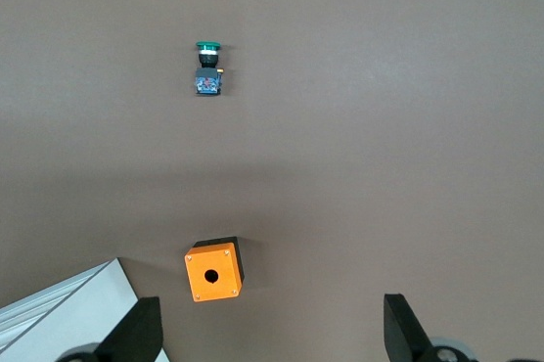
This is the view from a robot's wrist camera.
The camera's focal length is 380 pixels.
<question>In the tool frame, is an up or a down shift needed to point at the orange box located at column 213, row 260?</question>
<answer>down</answer>
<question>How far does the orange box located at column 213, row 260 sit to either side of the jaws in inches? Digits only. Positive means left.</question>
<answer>4.5</answer>
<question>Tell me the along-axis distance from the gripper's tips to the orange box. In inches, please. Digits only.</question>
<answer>15.9</answer>
